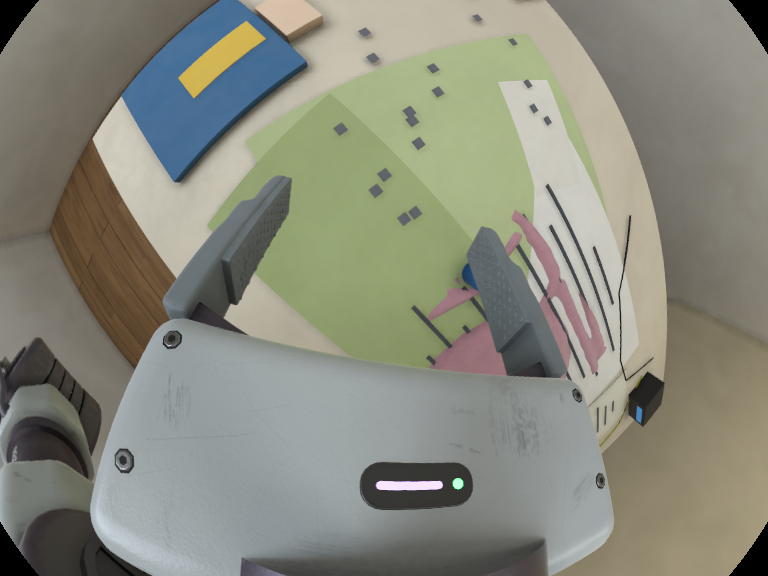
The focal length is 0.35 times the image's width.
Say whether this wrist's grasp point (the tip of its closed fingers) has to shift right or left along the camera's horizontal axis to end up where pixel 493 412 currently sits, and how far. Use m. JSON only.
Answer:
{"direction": "right", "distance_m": 0.021}

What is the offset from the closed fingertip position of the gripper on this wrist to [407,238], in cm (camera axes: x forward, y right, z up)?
(26.5, 3.5, 3.7)

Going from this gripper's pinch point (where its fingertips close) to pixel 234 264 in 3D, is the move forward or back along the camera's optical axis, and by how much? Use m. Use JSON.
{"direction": "back", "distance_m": 0.063}

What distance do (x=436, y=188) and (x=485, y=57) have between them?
0.916ft

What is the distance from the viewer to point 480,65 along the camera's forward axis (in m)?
0.34

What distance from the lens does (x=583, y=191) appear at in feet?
1.39

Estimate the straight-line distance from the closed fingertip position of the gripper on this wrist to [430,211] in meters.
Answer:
0.28

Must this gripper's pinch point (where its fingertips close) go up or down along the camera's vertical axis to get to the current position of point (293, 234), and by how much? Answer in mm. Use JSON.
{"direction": "up", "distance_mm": 41}

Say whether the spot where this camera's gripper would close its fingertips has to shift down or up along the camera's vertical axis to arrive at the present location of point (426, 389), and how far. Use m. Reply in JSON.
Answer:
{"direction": "down", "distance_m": 0.057}

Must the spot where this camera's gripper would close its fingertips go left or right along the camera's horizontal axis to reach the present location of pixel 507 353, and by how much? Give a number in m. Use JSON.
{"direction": "right", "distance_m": 0.051}

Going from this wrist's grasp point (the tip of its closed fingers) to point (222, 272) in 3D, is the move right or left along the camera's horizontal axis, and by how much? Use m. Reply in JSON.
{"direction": "left", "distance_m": 0.054}

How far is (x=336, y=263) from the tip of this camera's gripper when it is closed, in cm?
27.1

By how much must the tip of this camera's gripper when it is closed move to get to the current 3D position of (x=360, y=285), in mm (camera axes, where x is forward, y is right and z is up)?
(276, -37, -34)

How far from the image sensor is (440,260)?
423 millimetres

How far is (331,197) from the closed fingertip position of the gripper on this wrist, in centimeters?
26.4

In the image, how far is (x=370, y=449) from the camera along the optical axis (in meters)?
0.04

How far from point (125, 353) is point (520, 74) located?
7.200 feet

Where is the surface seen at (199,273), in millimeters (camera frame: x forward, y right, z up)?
(66, -54, 4)

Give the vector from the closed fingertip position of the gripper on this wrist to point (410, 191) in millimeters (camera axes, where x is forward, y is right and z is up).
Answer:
(246, 39, 107)

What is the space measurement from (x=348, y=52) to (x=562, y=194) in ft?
1.50
